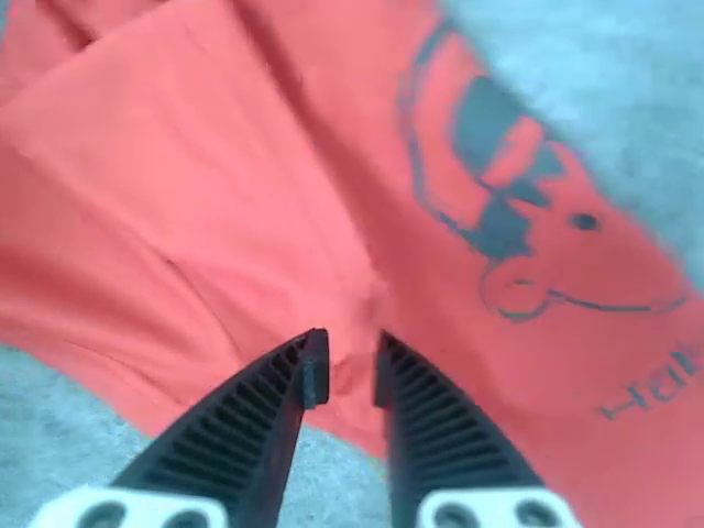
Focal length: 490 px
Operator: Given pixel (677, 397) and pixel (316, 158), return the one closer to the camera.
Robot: Pixel (316, 158).
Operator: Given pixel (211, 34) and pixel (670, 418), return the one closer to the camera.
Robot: Pixel (211, 34).
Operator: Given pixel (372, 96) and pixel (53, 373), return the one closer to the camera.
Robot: Pixel (372, 96).
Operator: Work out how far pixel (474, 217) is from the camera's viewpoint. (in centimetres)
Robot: Roughly 17.5 centimeters.
